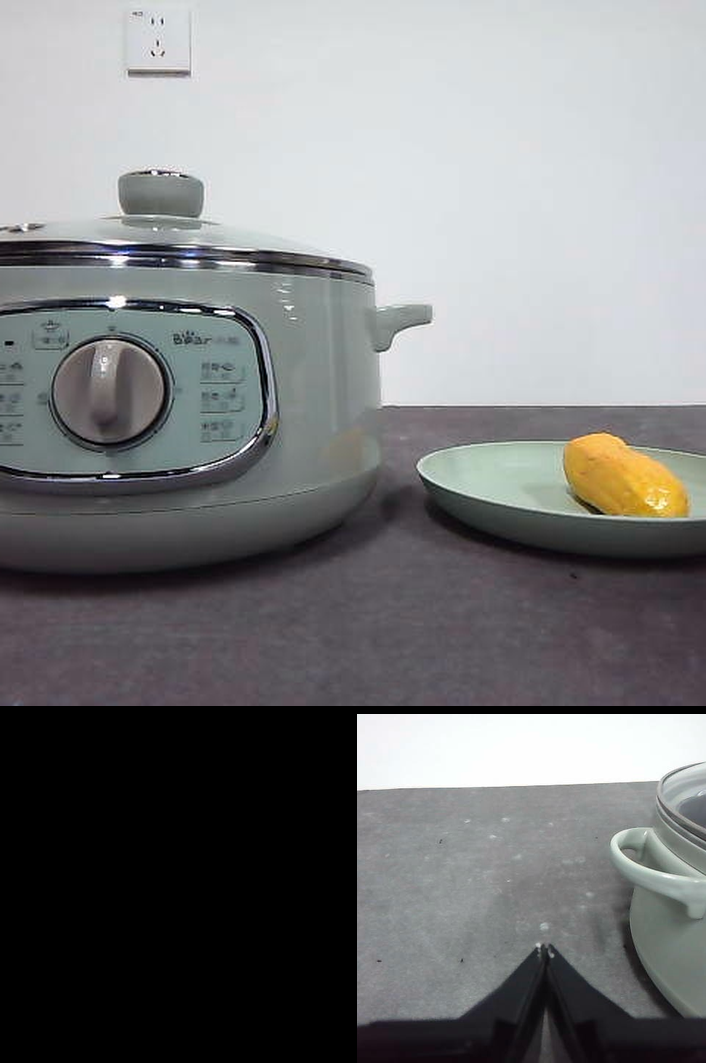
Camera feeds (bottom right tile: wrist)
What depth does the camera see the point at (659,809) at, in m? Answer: Somewhere near 0.212 m.
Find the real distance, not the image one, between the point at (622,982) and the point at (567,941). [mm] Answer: They're about 65 mm apart.
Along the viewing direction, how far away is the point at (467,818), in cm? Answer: Around 58.1 cm.
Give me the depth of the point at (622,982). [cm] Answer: The point at (622,982) sits about 26.6 cm away.
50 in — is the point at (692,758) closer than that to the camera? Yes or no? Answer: Yes.
